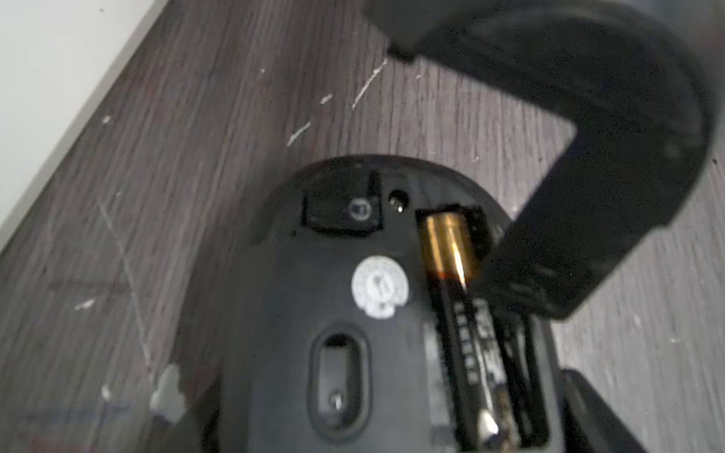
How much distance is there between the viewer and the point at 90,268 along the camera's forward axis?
0.369 feet

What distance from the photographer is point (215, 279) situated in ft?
0.377

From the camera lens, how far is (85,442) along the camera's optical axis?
0.336 ft

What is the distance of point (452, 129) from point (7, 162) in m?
0.112

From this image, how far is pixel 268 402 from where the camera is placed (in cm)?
7.5

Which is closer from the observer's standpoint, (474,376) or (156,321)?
(474,376)

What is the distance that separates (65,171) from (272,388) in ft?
0.269

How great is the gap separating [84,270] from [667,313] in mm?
144

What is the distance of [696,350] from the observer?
12.3cm

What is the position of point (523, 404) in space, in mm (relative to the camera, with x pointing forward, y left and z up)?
(82, -27, -26)

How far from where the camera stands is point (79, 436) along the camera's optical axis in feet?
0.337

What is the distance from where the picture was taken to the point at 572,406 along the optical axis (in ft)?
0.281

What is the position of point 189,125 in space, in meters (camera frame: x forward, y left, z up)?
(0.127, 0.046, 0.027)

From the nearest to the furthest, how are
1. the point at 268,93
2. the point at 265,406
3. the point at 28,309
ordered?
the point at 265,406, the point at 28,309, the point at 268,93

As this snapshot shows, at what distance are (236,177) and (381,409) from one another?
7.0 centimetres

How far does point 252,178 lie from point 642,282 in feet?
0.354

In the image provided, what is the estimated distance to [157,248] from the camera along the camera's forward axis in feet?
0.378

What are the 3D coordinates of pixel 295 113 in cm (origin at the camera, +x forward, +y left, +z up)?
(13.1, 1.9, 3.1)

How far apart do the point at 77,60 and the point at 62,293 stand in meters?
0.055

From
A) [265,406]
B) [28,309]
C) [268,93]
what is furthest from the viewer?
[268,93]

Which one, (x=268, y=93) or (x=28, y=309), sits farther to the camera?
(x=268, y=93)

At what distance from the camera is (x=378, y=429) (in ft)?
0.249

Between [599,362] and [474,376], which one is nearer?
[474,376]
